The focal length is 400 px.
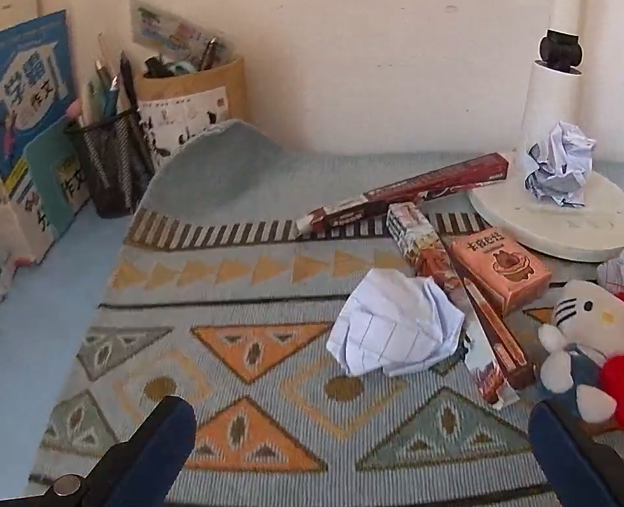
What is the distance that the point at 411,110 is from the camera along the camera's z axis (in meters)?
0.362

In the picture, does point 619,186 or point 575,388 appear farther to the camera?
point 619,186

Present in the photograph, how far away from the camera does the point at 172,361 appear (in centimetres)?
21.5

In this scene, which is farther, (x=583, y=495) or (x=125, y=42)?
(x=125, y=42)

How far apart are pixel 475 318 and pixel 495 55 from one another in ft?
0.881

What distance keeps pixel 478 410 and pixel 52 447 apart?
230 mm

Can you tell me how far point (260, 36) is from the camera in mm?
329

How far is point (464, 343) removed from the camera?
0.195 m

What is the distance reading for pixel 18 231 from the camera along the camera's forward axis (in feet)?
0.945

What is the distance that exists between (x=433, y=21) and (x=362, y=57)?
0.073 m

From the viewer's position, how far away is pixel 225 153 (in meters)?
0.311

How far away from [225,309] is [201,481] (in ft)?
0.361

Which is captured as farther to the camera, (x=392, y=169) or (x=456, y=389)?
(x=392, y=169)

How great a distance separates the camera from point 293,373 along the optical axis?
0.202 metres

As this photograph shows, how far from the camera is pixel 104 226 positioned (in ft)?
1.151

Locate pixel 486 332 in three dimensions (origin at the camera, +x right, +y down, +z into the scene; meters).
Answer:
(0.087, 0.039, 0.185)

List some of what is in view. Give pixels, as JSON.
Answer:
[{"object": "black mesh pen holder", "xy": [108, 169]}]

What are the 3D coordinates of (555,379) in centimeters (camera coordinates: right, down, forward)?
(10.2, 5.3, 14.1)
